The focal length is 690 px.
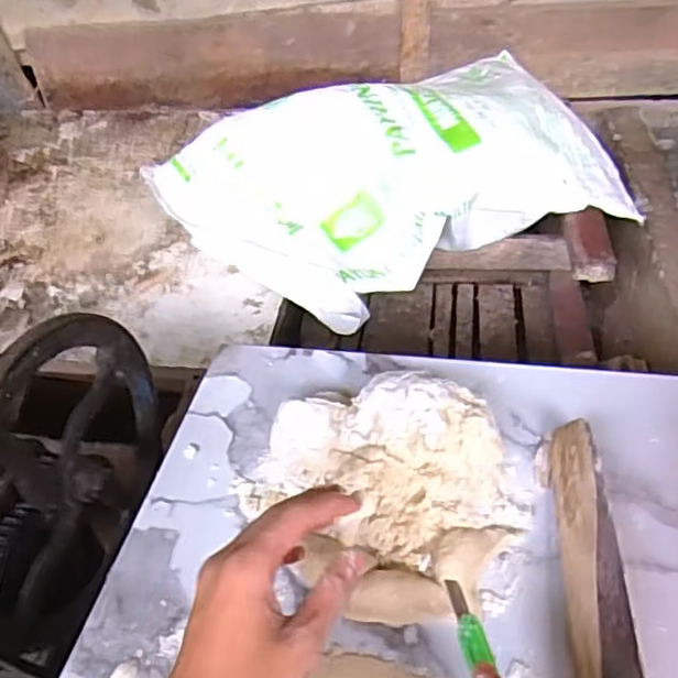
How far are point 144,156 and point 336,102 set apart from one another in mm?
511

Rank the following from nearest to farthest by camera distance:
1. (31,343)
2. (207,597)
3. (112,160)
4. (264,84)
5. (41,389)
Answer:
(207,597) < (31,343) < (41,389) < (112,160) < (264,84)

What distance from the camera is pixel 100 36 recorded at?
1.468 metres

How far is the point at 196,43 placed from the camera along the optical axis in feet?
4.779

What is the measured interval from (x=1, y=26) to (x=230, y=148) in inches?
31.98

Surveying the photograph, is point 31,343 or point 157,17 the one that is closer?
point 31,343

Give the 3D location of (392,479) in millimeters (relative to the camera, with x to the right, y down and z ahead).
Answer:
(37, 97, 474)

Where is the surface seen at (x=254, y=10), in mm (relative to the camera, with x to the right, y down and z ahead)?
(-173, -677, 1419)

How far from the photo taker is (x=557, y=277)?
3.758ft

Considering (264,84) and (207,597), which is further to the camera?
(264,84)

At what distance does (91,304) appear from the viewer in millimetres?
1041

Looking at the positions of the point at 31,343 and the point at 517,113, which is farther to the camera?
the point at 517,113

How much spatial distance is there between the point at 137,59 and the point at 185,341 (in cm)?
83.5

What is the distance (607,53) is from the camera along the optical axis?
143.8 cm

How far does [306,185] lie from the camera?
3.378 ft

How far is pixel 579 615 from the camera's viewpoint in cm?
40.2

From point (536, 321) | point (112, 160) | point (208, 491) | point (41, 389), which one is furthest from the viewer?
point (112, 160)

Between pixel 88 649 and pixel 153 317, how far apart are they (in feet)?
2.028

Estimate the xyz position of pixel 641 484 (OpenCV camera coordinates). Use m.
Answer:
(0.216, 0.104, 0.493)

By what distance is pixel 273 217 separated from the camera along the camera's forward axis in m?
1.035

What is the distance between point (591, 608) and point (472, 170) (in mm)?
693

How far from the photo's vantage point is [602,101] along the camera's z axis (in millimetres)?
1495

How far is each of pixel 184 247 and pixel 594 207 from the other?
64.4cm
